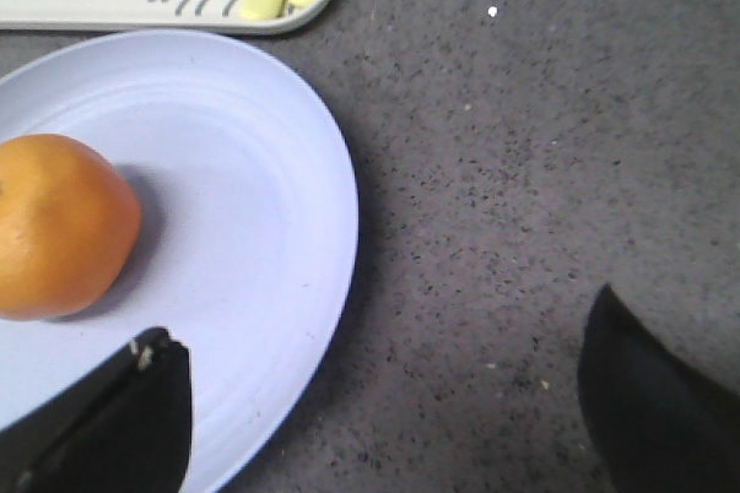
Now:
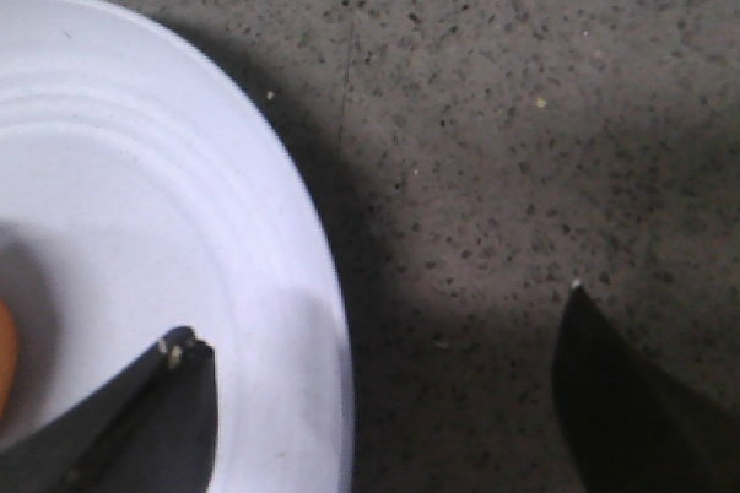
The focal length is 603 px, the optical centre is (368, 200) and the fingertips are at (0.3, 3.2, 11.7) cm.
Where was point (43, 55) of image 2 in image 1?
[170, 71]
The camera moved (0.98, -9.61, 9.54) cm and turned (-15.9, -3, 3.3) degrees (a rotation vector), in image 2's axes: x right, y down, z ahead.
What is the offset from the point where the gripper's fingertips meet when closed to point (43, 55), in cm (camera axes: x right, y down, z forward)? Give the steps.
Match in image 1: (170, 71)
Lens distortion: small
Corrected for the turn = (170, 71) rotated by (15.9, 3, -3.3) degrees = (173, -104)
Shift in y = -104 - 55 = -159 px
Pixels from centre = -104 - 200 = -304 px
Depth = (focal length * move down - pixels from centre * move ahead) / shift = (603 * (-9.61) - (-304) * 9.54) / (-159) = (-5794.83 - (-2900.16)) / (-159) = -2894.67 / (-159) = 18.2 cm
Right of the camera = (x - centre x) * depth / focal length = (43 - 368) * 18.2 / 603 = -9.8 cm
Down from the camera = (y - centre y) * depth / focal length = (55 - 200) * 18.2 / 603 = -4.4 cm
From the fingertips = (right, down, depth) - fingertips = (-9.8, -4.4, 18.2) - (0.3, 3.2, 11.7) = (-10.1, -7.6, 6.5) cm
Would closing now pinch that exact spot? no
